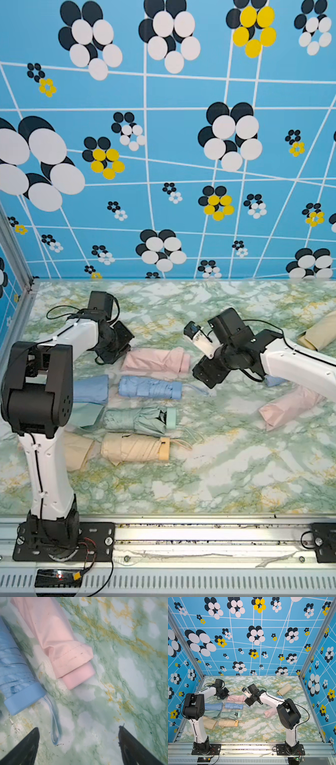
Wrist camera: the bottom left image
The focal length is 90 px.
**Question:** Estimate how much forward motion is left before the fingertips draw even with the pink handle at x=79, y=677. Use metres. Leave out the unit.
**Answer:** 0.070

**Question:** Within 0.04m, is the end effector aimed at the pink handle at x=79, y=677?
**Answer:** yep

